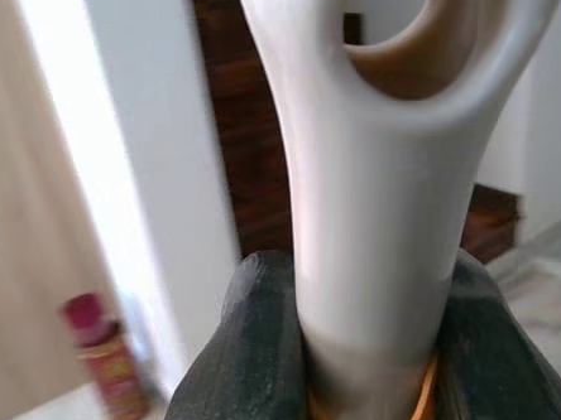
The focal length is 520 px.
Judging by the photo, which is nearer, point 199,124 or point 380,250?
point 380,250

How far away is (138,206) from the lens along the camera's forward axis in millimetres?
809

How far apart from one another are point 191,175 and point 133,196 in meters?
0.093

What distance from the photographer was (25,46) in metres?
1.003

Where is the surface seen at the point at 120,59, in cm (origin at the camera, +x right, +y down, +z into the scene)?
(-22.0, -20.8, 74.5)

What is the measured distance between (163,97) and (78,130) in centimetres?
22.8

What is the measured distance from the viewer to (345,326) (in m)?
0.063

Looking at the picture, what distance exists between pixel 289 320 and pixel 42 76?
108.7cm

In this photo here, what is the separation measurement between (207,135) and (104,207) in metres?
0.282

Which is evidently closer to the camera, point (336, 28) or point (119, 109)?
point (336, 28)

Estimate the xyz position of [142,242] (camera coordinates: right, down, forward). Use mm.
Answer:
(-223, 54, 854)

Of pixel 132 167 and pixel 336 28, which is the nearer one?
pixel 336 28

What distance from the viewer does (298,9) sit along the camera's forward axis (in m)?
0.067

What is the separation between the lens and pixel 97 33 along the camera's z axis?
2.357 ft

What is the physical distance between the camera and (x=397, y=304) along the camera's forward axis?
60 millimetres

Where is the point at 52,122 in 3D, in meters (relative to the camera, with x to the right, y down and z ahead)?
(-0.449, -0.171, 1.066)

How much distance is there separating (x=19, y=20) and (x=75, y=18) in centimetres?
32.7

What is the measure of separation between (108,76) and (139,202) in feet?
0.612

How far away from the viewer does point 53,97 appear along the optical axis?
100.9cm

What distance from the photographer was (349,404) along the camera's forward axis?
68mm

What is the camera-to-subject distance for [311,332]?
67 millimetres
